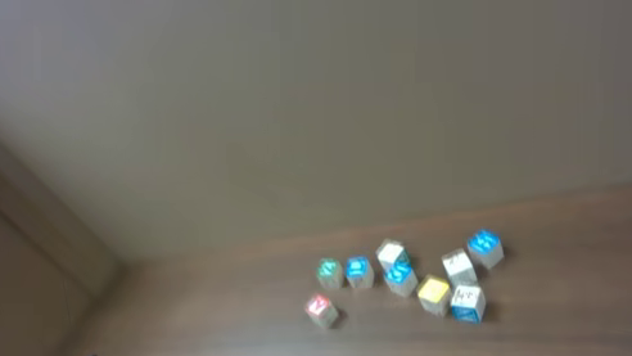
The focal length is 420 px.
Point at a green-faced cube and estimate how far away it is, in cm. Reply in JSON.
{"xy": [329, 270], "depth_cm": 63.0}
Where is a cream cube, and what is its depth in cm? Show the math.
Position in the image: (434, 289)
Edges: (430, 311), (436, 278)
Span in pixels = √((436 − 430)² + (311 − 278)²) = 34 px
Physical span ≈ 4.1 cm
Depth = focal length × physical span ÷ span in pixels = 420 × 4.1 ÷ 34 = 50.6 cm
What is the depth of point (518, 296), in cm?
48.3
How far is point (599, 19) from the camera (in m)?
0.425
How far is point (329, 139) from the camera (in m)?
0.627
